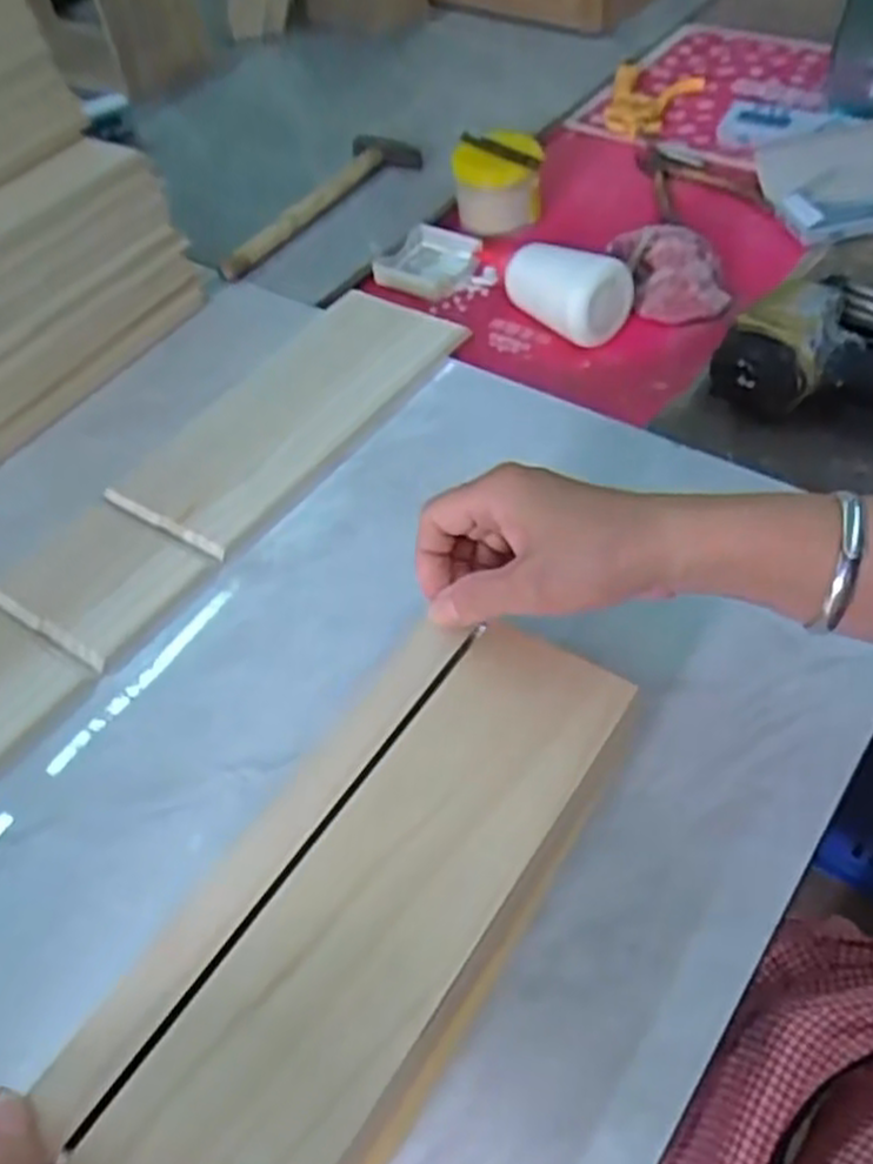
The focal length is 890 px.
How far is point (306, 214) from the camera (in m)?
0.814
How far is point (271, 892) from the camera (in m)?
0.370
